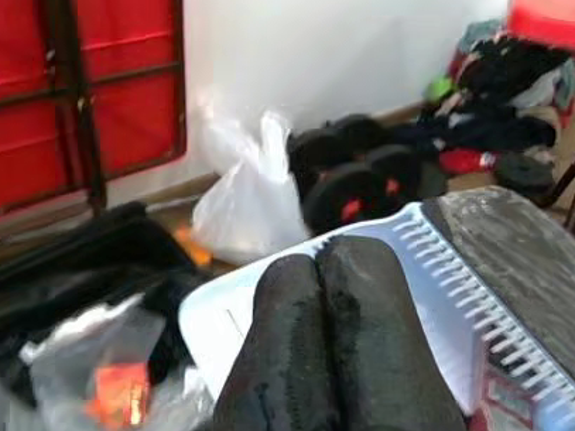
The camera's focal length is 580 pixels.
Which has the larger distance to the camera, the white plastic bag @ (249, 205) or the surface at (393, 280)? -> the white plastic bag @ (249, 205)
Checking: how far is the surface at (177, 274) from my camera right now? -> ~85.7 centimeters
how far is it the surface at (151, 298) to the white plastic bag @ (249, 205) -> ~39.3 centimeters
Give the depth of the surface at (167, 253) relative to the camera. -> ~89.5 centimeters
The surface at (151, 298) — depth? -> ~83.7 centimeters
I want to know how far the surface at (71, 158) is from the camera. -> ~105.4 centimeters
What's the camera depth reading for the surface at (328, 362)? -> ~7.3 centimeters
